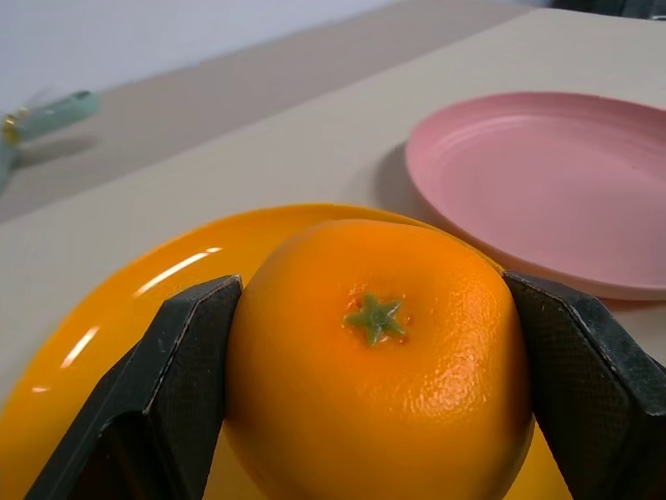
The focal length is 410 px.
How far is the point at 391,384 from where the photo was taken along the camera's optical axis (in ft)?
0.233

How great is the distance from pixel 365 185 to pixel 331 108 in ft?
0.458

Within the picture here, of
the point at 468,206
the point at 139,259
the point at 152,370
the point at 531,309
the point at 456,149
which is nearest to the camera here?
the point at 152,370

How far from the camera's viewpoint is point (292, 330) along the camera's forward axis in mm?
78

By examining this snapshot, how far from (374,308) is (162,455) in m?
0.044

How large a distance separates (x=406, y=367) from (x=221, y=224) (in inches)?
6.28

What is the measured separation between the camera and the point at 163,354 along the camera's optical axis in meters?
0.064

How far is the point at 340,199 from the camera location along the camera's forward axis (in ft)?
0.855

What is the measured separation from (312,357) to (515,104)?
0.973 feet

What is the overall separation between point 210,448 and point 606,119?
320 millimetres

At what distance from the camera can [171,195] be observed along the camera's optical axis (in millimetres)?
286

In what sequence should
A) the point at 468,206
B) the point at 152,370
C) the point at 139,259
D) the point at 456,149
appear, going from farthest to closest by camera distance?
the point at 456,149, the point at 468,206, the point at 139,259, the point at 152,370

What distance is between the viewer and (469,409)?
0.231 feet

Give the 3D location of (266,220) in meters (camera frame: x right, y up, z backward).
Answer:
(-0.034, 0.016, -0.214)

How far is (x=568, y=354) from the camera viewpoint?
0.070m

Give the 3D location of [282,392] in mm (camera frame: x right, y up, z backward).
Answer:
(-9, -25, -74)

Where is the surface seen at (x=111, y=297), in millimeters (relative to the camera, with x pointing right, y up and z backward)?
(-99, -21, -184)

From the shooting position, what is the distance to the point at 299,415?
7.1cm

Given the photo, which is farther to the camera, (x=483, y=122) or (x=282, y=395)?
(x=483, y=122)

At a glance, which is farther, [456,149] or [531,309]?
[456,149]

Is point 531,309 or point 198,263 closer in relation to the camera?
point 531,309

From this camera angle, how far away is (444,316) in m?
0.080

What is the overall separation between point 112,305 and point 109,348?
0.020 meters
